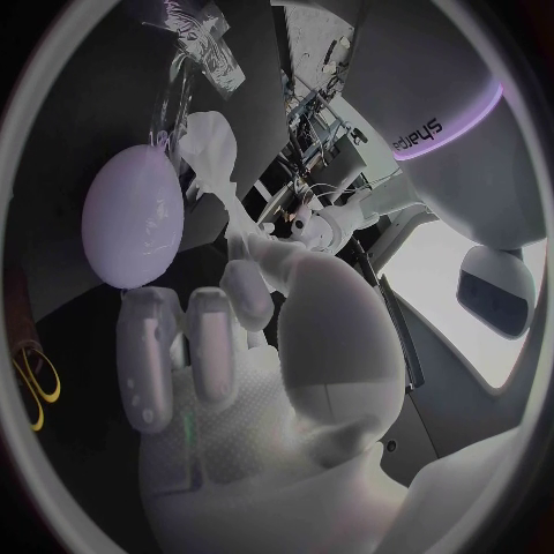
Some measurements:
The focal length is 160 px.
Q1. Compute the depth of the surface at (338, 144) in camera coordinates.
a) 1.20 meters
b) 0.79 meters
c) 1.82 meters
d) 2.76 meters
A1. a) 1.20 meters

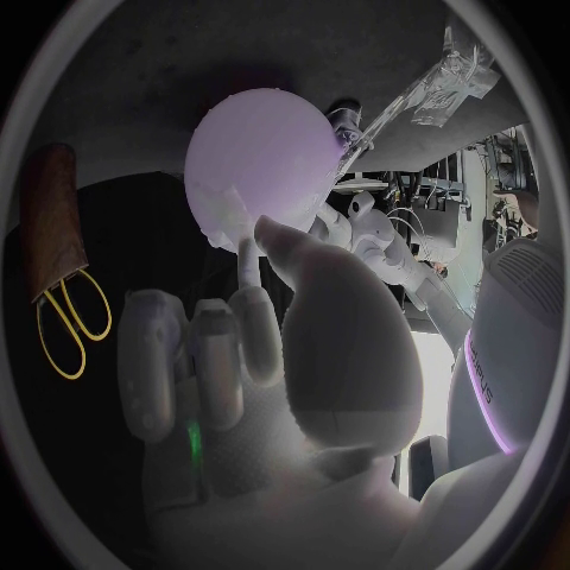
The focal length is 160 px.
Q2. Compute the depth of the surface at (247, 147) in camera coordinates.
a) 0.19 meters
b) 0.11 meters
c) 0.06 meters
d) 0.35 meters
A2. b) 0.11 meters

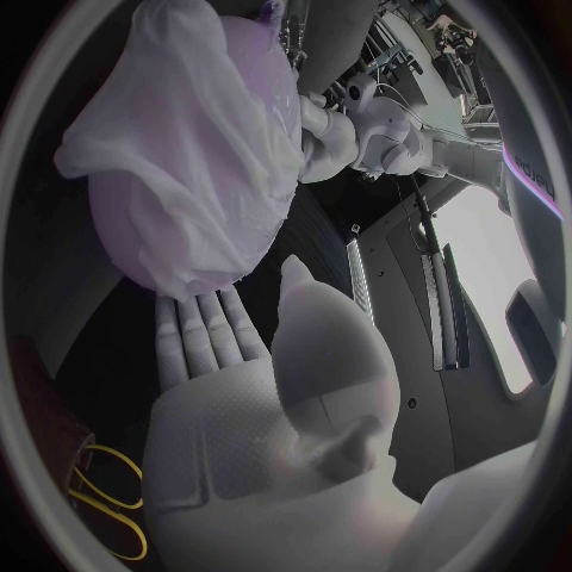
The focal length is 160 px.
Q3. Compute the depth of the surface at (390, 341) in camera coordinates.
a) 1.34 meters
b) 8.28 meters
c) 2.46 meters
d) 4.51 meters
A3. a) 1.34 meters

